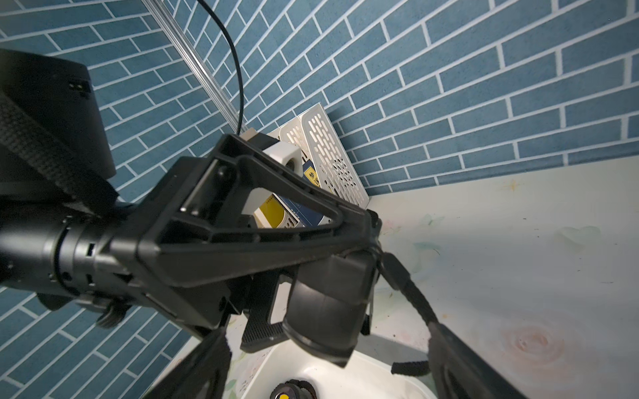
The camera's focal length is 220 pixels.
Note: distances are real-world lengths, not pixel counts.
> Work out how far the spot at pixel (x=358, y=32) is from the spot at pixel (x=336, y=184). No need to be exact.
29 centimetres
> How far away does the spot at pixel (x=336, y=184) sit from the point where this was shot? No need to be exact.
53 centimetres
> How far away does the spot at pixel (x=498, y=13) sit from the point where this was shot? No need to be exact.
33 centimetres
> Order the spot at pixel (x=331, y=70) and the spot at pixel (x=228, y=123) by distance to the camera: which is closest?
The spot at pixel (x=331, y=70)
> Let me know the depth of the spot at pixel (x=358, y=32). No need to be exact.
44 centimetres
